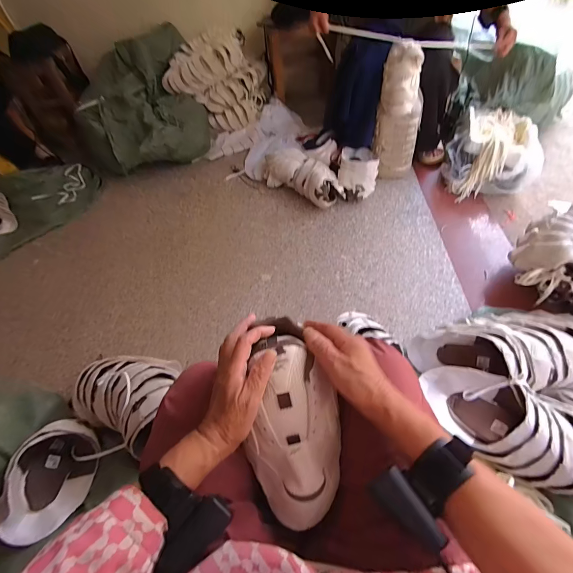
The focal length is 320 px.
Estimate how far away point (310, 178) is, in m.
1.260
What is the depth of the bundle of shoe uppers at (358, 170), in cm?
133.0
